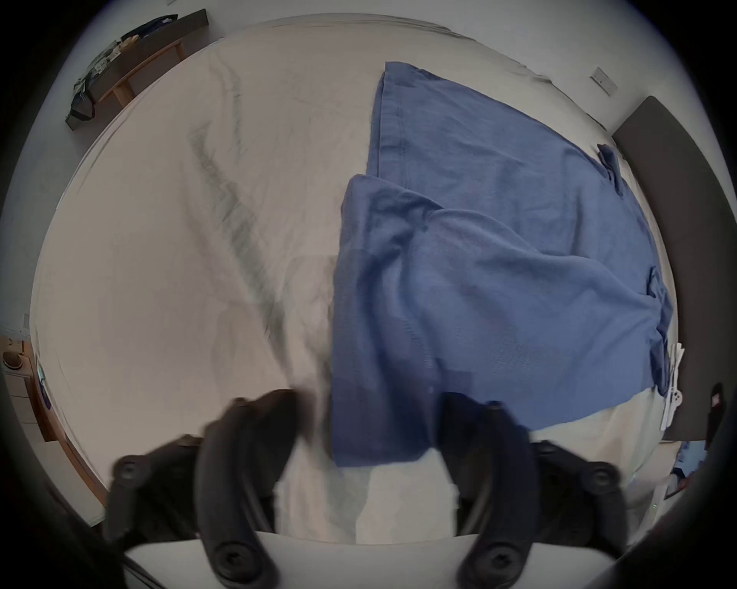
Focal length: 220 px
The range from the camera to the spot at <376, 449> is 11.5 centimetres.
The spot at <496, 265> sits 12.8 centimetres from the camera.
Between the spot at <526, 312> and the spot at <210, 417>, the one that comes first in depth is the spot at <210, 417>.
